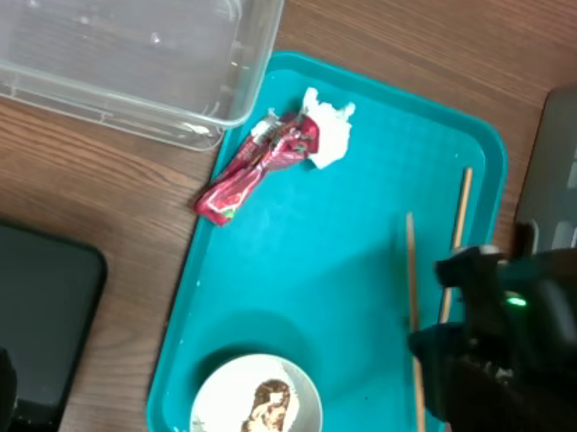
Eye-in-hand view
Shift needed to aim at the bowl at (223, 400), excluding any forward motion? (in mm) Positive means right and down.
[-8, +277]
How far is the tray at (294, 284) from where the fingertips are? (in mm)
374
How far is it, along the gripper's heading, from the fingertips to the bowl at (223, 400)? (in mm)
236
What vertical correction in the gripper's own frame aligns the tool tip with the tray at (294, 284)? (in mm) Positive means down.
+197
